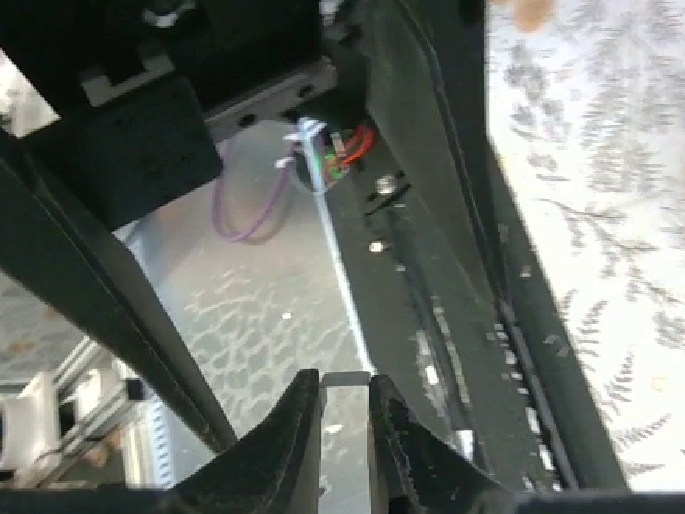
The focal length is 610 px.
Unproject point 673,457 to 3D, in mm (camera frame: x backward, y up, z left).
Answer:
(-313, -106, -177)

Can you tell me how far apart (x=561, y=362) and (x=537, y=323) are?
0.096 feet

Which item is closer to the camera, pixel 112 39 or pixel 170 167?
pixel 112 39

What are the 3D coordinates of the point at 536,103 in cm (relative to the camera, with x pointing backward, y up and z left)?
(-40.7, 10.0, -12.7)

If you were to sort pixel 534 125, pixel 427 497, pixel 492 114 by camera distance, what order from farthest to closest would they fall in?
1. pixel 492 114
2. pixel 534 125
3. pixel 427 497

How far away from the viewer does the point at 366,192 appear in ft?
1.654

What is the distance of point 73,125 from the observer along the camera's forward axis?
0.143m

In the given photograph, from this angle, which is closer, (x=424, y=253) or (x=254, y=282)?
(x=424, y=253)

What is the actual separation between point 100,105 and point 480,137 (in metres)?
0.089

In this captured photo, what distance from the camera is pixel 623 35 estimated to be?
1.212 ft

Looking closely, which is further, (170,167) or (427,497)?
(170,167)

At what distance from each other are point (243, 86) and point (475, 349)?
11.21 inches

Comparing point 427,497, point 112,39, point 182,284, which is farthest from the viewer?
point 182,284

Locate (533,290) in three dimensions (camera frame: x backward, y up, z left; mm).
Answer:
(-392, -22, -123)

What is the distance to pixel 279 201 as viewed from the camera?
23.63 inches

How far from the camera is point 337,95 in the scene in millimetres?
506

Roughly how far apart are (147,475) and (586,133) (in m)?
0.629

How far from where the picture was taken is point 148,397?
754mm

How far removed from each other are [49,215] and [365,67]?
0.415 metres

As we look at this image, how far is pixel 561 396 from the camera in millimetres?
367

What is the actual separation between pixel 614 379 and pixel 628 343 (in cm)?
2.2

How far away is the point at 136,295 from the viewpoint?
14.2 cm

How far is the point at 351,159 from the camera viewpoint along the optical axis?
519 millimetres
